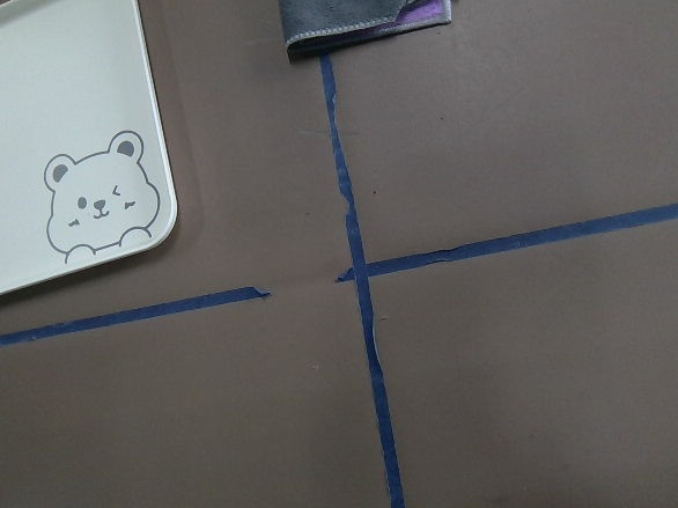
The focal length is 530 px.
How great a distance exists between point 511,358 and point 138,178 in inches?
13.02

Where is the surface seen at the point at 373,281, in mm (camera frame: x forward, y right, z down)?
(399, 25, 21)

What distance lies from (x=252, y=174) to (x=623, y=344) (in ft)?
0.971

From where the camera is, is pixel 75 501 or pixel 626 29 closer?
pixel 626 29

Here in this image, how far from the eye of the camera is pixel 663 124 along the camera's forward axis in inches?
14.34

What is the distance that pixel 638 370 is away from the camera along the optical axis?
35.2 centimetres

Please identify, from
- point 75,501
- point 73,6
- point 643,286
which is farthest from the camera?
point 73,6

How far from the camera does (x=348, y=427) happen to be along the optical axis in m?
0.392

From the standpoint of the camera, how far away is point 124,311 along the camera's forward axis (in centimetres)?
44.5

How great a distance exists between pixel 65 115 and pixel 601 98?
1.449 ft

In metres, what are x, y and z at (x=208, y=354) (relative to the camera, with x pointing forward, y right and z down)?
(0.424, -0.103, 0.080)

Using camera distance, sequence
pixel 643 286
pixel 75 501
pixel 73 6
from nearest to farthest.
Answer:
pixel 643 286
pixel 75 501
pixel 73 6

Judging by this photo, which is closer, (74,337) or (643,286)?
(643,286)

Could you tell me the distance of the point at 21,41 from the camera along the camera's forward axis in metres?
0.499

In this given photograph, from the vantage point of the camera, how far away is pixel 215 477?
412mm

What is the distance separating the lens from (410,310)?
391 mm

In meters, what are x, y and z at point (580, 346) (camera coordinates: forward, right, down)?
(0.362, 0.163, 0.063)

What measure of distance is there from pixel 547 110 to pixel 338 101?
0.155 metres

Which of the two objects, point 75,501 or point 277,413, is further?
point 75,501

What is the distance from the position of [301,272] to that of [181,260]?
0.341 ft

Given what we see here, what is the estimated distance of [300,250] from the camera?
415 millimetres

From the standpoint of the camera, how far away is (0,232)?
48.2 cm

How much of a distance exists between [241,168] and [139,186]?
9.2 cm
